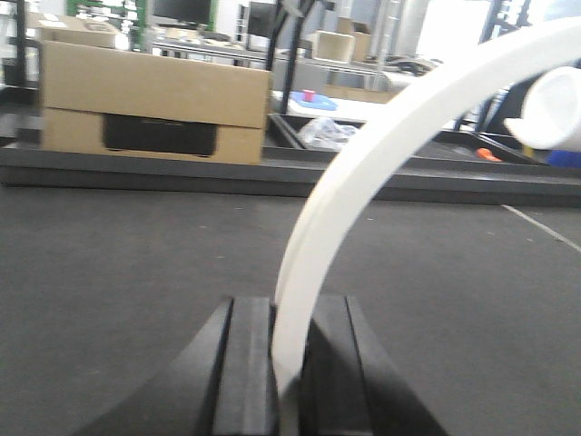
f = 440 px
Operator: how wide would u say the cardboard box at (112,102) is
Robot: 208mm wide.
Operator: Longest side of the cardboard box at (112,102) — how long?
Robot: 447mm or so.
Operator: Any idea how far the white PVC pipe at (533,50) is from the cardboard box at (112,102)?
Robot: 925mm
